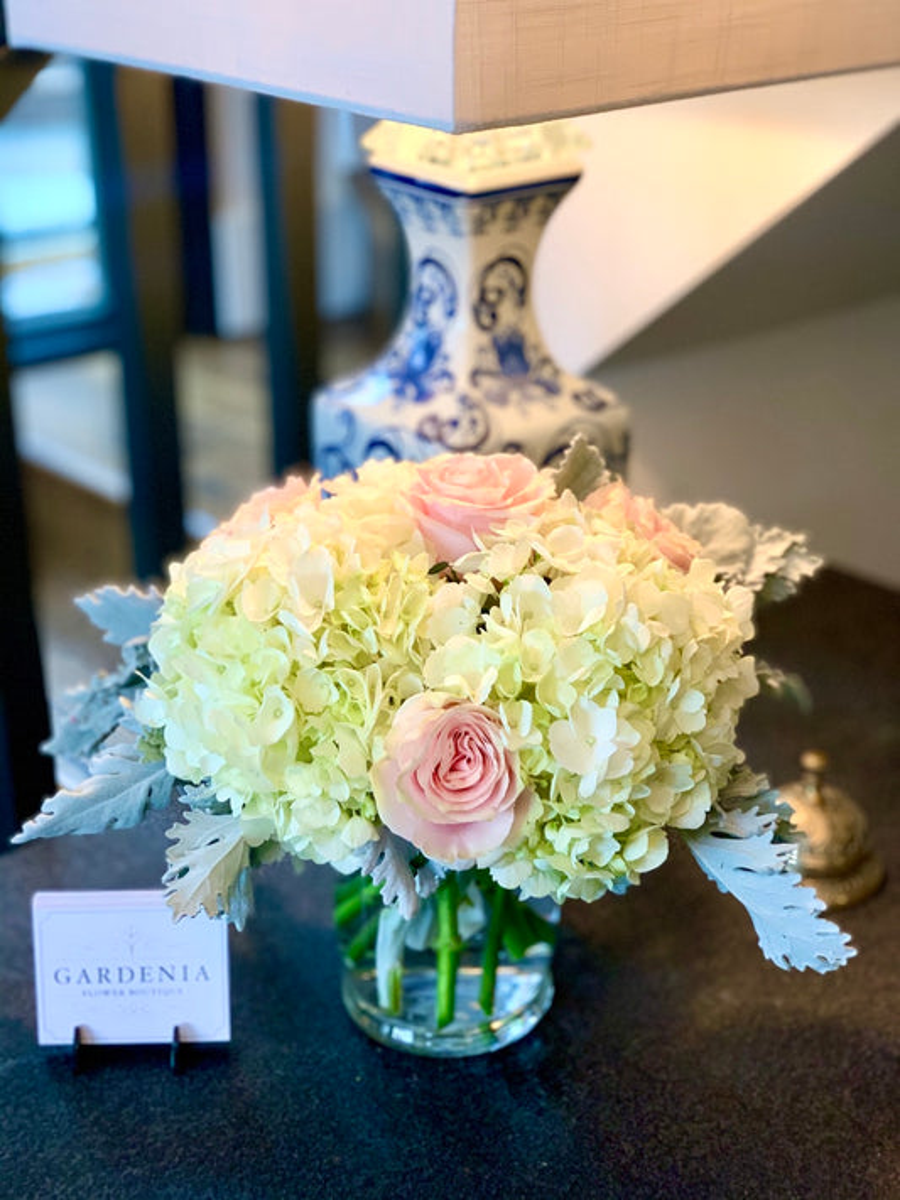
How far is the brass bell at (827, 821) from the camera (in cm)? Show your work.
Opposite edges: (803, 753), (860, 903)
Physical span ≈ 12.7 cm
Apparent span = √((860 − 803)² + (903 − 753)²) = 160 px
Focal length ≈ 1430 px
Depth = focal length × physical span / apparent span = 1430 × 12.7 / 160 = 113.5 cm
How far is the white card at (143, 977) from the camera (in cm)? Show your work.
Opposite edges: (34, 967), (229, 967)
Physical span ≈ 12.6 cm
Apparent span = 229 − 34 = 195 px
Depth = focal length × physical span / apparent span = 1430 × 12.6 / 195 = 92.4 cm
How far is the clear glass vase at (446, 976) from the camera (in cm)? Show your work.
Opposite edges: (333, 921), (558, 921)
Physical span ≈ 15.2 cm
Apparent span = 558 − 333 = 225 px
Depth = focal length × physical span / apparent span = 1430 × 15.2 / 225 = 96.6 cm
